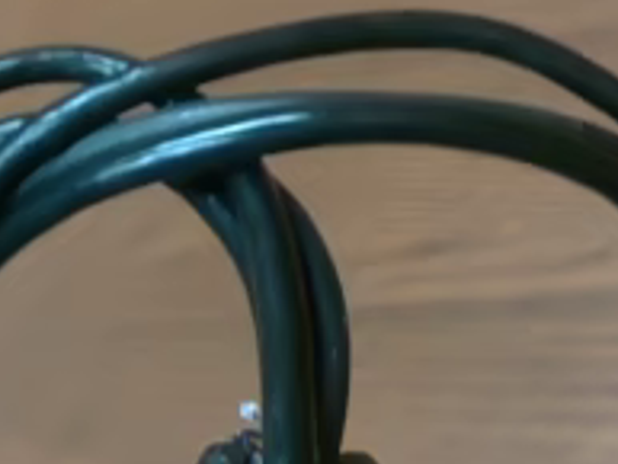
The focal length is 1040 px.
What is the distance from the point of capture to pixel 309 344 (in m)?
0.094

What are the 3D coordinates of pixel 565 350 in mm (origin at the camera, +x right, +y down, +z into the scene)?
(84, 38, 347)

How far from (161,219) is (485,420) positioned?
0.232 meters

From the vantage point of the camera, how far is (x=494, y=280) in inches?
14.91

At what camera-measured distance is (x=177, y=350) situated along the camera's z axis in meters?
0.473

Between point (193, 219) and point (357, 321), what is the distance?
0.435 ft

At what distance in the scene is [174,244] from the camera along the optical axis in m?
0.512

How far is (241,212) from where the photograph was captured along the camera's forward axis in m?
0.102

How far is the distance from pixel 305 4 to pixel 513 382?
26.4 centimetres

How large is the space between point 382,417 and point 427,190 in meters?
0.094

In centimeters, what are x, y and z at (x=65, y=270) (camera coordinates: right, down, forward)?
(-13.1, 2.0, 56.6)

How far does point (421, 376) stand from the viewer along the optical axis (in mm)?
380

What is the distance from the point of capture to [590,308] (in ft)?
1.141

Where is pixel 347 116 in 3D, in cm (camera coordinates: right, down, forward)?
(0.4, -1.1, 10.2)

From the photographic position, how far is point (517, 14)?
1.429 feet

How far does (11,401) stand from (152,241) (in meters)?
0.109

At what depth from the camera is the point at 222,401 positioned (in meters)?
0.439
